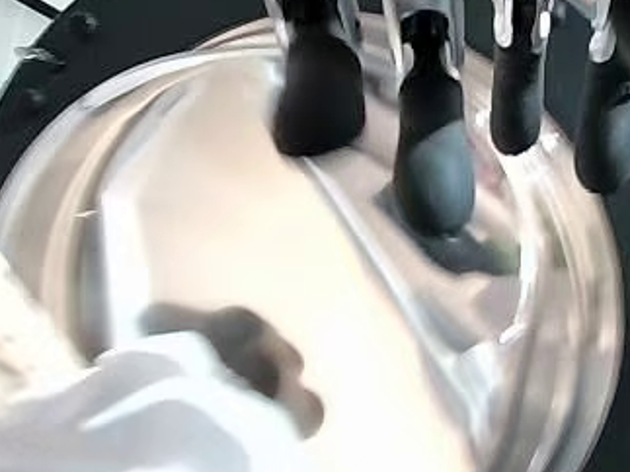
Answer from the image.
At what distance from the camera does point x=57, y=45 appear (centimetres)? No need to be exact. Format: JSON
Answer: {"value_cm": 41}
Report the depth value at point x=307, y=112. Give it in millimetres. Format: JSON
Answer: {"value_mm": 135}
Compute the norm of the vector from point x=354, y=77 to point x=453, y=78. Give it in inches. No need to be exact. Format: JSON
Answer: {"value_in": 1}
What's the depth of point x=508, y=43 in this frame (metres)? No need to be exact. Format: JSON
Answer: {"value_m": 0.15}
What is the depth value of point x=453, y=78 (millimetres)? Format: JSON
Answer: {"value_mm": 145}
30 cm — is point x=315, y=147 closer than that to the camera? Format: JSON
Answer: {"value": true}
